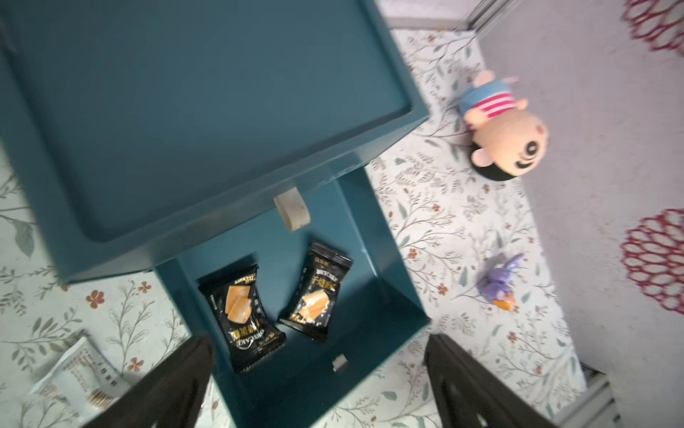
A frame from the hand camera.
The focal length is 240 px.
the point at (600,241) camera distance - 442mm
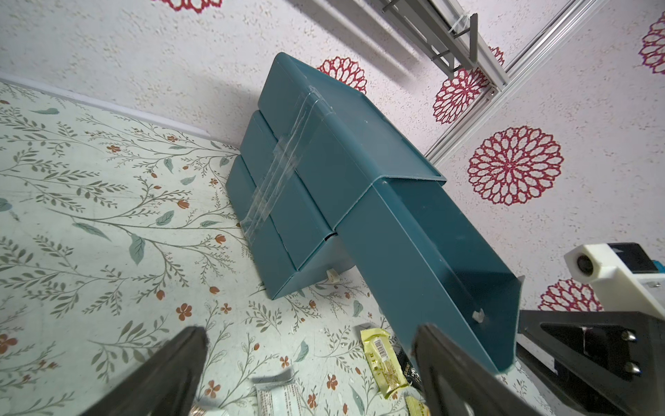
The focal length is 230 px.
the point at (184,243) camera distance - 305mm
